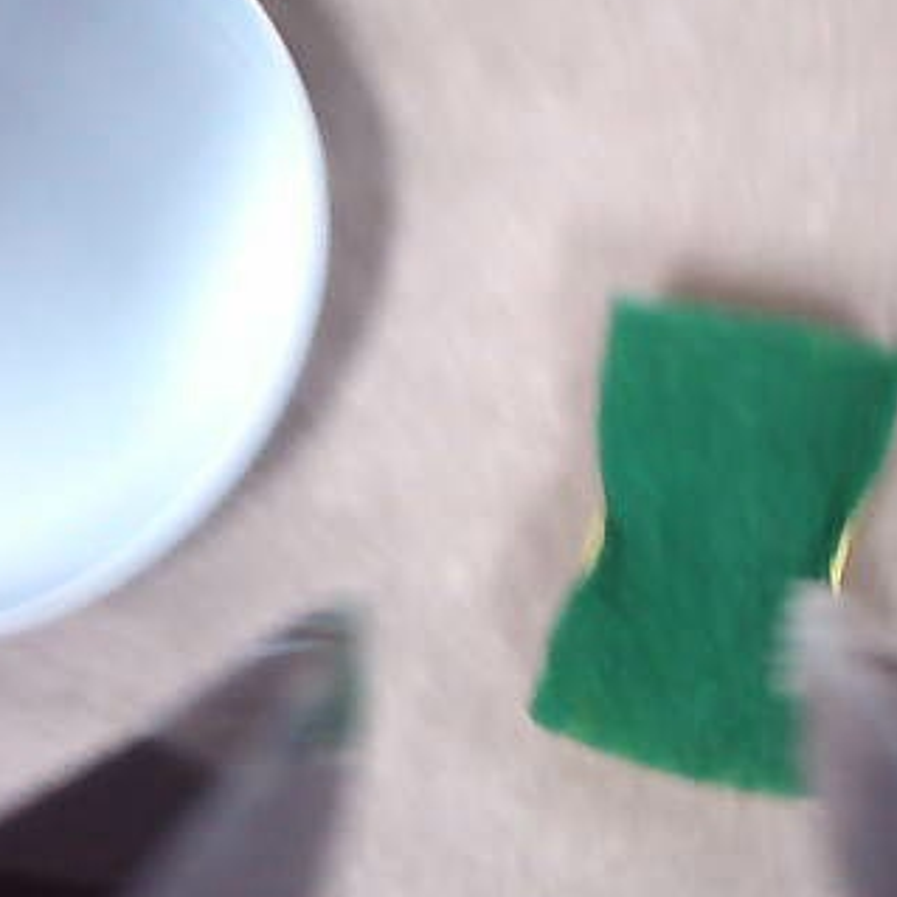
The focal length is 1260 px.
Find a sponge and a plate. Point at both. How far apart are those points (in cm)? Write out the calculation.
Sponge: pixel (743, 426), depth ≈ 27.9 cm
Plate: pixel (1, 198), depth ≈ 34.3 cm
Offset in the image plane ≈ 20.1 cm
Depth offset = 34.3 - 27.9 = 6.4 cm
Straight-line distance = sqrt(offset in the image plane^2 + depth offset^2) = sqrt(20.1^2 + 6.4^2) = 21.1 cm
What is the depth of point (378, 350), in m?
0.329
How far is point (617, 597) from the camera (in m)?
0.283
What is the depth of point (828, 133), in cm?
32.4
